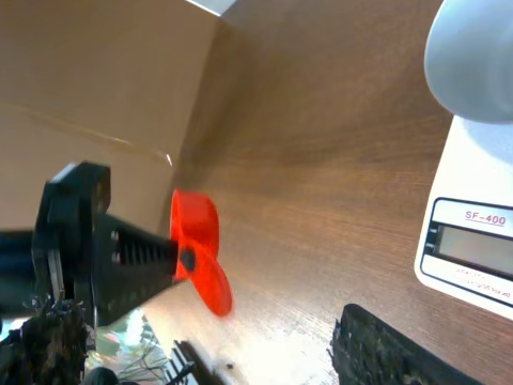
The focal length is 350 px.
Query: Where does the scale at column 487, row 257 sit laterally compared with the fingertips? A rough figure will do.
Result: Probably 0.16 m right.
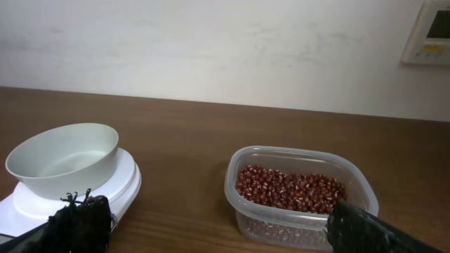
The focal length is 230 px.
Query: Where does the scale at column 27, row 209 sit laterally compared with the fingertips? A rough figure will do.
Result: Probably 0.23 m left.
